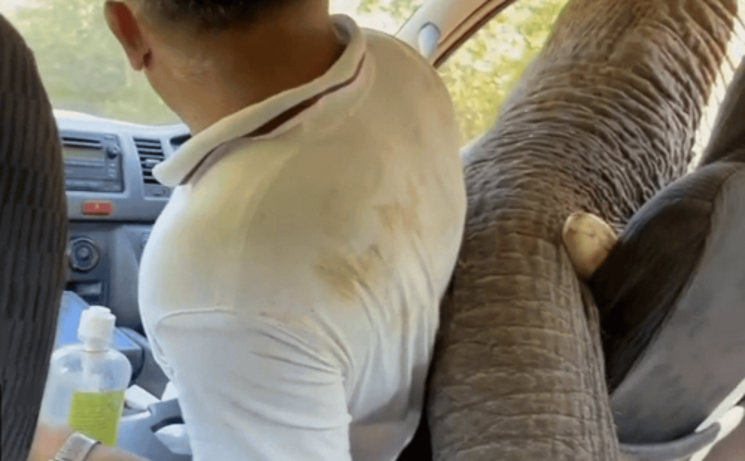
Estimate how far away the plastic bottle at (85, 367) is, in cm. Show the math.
Endpoints: (103, 306), (75, 431)
Physical size ~ 14.9 cm
Size in pixels = sqrt((103 - 75)**2 + (431 - 306)**2) = 128 px
Focal length ~ 890 px
Depth = focal length * physical size / size in pixels = 890 * 14.9 / 128 = 103.6 cm
